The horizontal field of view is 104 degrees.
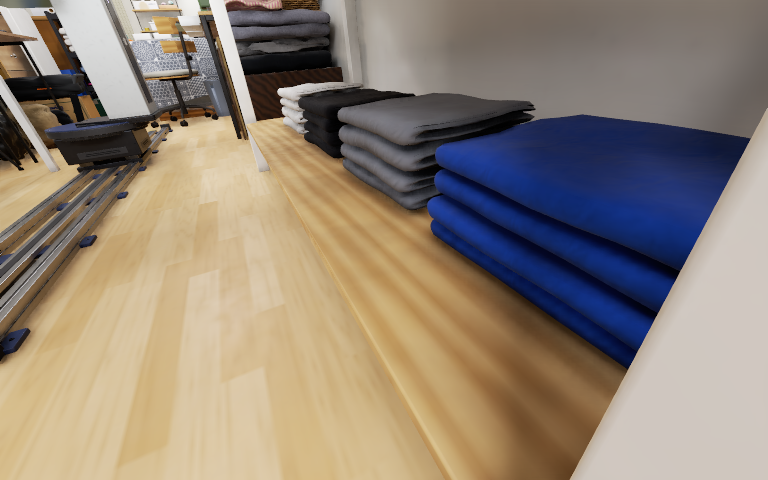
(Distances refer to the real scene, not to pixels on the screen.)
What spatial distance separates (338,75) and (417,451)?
70.95 inches

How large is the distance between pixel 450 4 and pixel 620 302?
0.971 meters

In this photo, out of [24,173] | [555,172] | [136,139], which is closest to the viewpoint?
[555,172]

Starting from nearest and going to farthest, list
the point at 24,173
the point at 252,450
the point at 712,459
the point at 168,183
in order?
the point at 712,459
the point at 252,450
the point at 168,183
the point at 24,173

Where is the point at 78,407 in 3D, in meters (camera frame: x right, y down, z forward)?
(-0.472, 0.259, 0.471)

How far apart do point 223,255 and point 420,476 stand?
0.709 metres

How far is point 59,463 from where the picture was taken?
403 millimetres

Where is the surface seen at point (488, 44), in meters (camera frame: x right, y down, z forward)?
(0.270, -0.506, 0.788)

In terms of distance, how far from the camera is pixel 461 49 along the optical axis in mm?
877

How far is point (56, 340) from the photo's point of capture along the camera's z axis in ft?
1.961

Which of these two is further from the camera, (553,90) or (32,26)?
(32,26)

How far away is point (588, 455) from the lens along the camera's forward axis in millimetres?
71

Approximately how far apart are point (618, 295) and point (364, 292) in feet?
0.698

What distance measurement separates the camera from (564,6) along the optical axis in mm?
601

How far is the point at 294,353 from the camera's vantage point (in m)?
0.529

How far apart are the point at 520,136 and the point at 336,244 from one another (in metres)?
0.256

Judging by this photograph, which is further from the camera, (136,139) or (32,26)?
(32,26)

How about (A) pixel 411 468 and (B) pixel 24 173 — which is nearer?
(A) pixel 411 468

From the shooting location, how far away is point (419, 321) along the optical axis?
0.912 ft

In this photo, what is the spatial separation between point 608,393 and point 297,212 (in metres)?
0.446

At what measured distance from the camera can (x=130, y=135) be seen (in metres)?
1.588

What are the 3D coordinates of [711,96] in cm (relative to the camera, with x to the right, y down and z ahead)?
(48.8, -21.4, 45.4)

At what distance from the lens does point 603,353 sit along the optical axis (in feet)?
0.774
